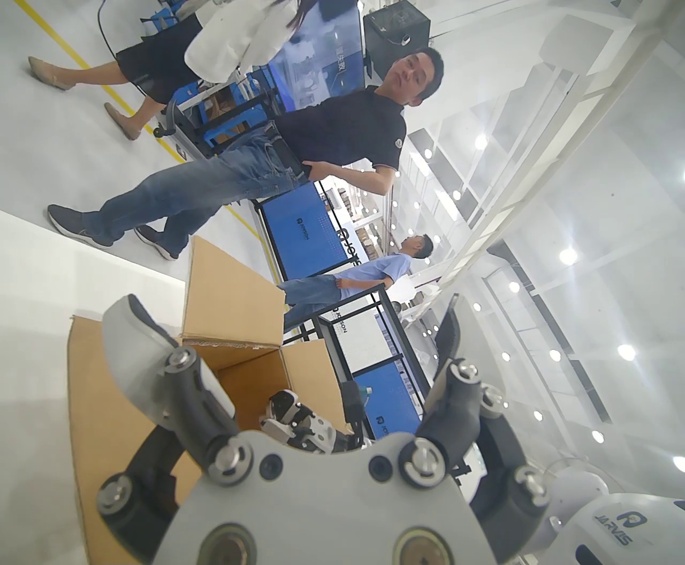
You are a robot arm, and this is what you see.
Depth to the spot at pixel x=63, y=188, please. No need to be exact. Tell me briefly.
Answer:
Roughly 1.0 m from the viewpoint.
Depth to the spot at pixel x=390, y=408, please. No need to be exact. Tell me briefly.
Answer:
Roughly 2.9 m from the viewpoint.
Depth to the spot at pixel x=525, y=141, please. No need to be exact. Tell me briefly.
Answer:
Roughly 4.0 m from the viewpoint.
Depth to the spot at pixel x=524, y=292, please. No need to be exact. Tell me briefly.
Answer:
Roughly 5.4 m from the viewpoint.
